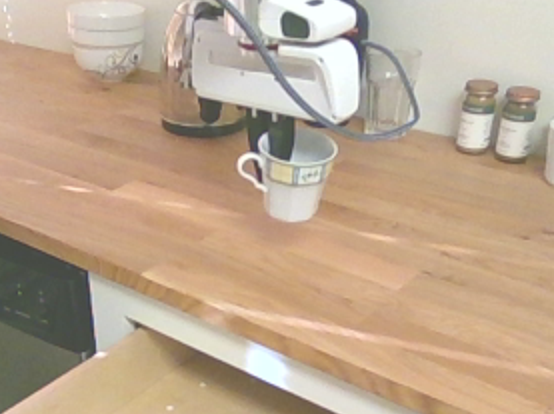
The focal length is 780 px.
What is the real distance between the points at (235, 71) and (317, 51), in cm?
11.7
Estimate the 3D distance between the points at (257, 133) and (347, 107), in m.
0.12
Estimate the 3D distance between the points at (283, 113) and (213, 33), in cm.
11.3
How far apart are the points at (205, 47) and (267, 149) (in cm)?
12.6
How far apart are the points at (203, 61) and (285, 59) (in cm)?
11.2
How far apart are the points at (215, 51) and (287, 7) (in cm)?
12.1
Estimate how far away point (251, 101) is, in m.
0.82
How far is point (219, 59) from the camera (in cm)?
83.1
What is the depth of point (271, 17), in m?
0.73
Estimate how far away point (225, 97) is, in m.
0.84
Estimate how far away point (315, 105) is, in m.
0.76
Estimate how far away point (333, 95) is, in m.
0.74
